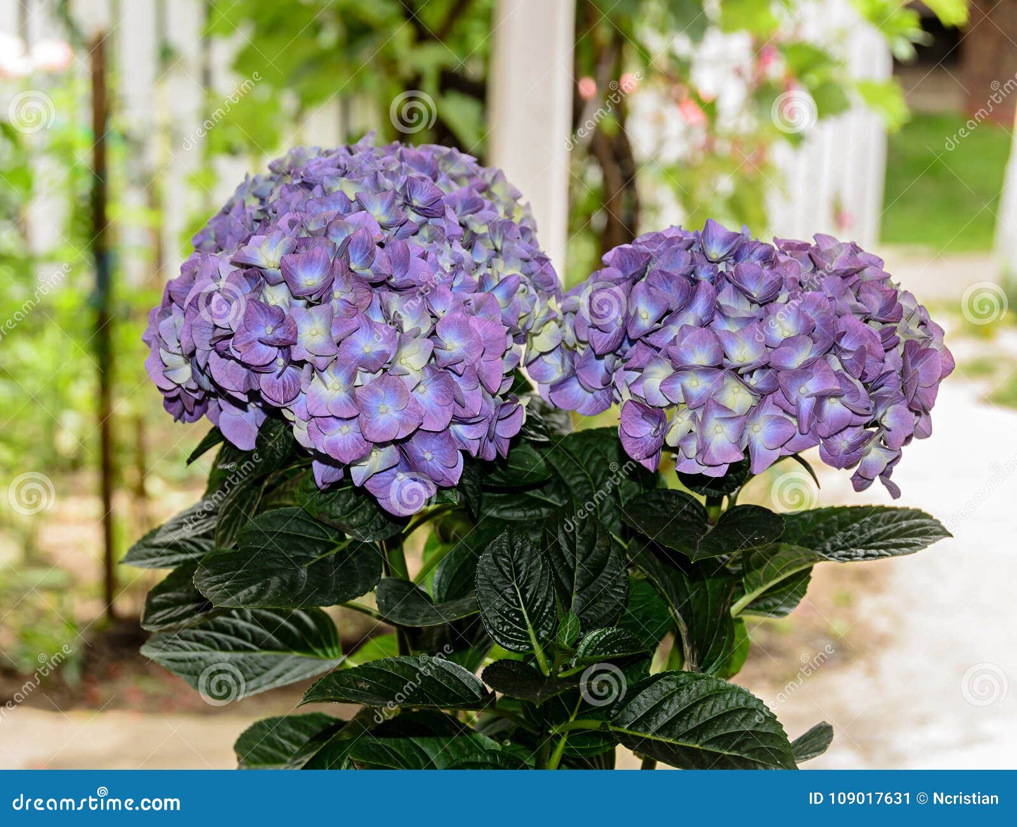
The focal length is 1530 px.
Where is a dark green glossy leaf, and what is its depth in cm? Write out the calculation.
Location: (249, 651)
Opposite edges: (142, 653), (339, 643)
Apparent size = sqrt((339 - 142)^2 + (653 - 643)^2) = 197 px
Physical size: about 9.0 cm
Depth = focal length * physical size / apparent size = 1530 * 9.0 / 197 = 69.9 cm
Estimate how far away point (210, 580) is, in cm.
59.5
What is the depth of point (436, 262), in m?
0.603
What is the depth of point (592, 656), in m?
0.580
